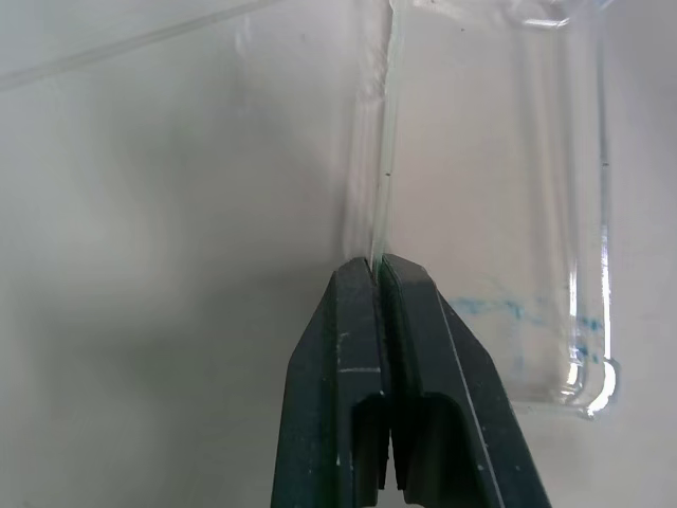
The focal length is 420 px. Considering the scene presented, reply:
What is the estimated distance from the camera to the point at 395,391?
0.209 ft

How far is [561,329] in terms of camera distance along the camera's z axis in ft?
0.347

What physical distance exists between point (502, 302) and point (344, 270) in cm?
4.9

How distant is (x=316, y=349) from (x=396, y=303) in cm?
1.6

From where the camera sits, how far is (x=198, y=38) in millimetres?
113

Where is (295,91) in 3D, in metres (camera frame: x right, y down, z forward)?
(-0.012, -0.044, 0.112)

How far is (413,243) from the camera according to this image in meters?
0.107

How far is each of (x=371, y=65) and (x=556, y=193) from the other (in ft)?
0.201

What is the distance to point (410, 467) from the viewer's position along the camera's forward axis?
0.065 meters

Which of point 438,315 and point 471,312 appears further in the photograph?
point 471,312

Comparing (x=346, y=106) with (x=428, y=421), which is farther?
(x=346, y=106)

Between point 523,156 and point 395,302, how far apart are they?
68 millimetres

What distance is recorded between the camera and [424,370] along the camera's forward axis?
0.061 m

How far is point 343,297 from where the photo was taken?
73 mm

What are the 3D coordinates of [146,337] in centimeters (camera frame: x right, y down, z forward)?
(-4.5, 1.9, 9.8)

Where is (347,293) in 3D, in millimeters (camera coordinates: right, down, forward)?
(1, 7, 74)

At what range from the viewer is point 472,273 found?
4.24 inches

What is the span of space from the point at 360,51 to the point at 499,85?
4.0 centimetres

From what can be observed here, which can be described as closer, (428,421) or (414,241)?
(428,421)

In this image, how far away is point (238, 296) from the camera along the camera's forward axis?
0.334 feet

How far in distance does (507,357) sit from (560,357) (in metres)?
0.014
